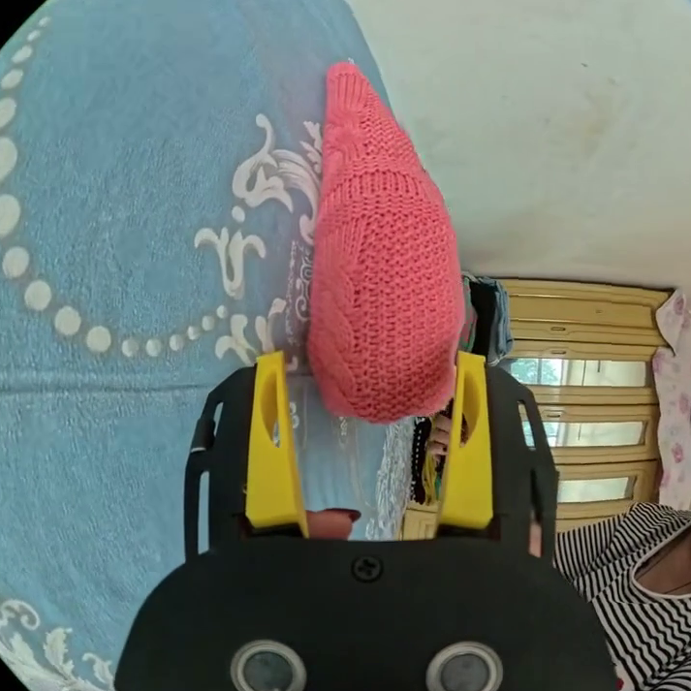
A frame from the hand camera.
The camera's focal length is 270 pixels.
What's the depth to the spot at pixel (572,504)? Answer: The spot at pixel (572,504) sits about 1.301 metres away.
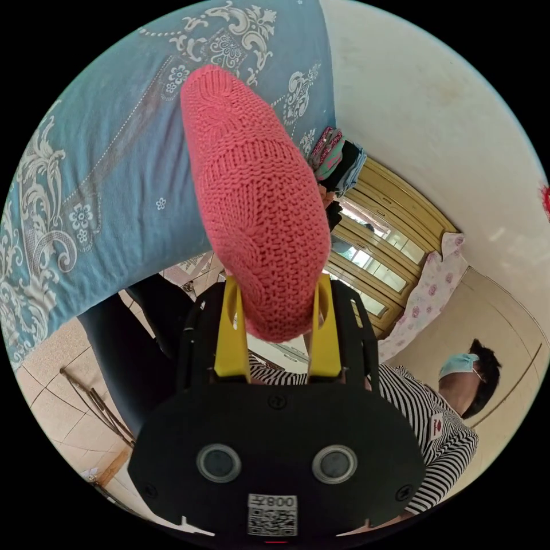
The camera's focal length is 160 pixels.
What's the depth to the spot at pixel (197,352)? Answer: The spot at pixel (197,352) sits about 0.068 metres away.
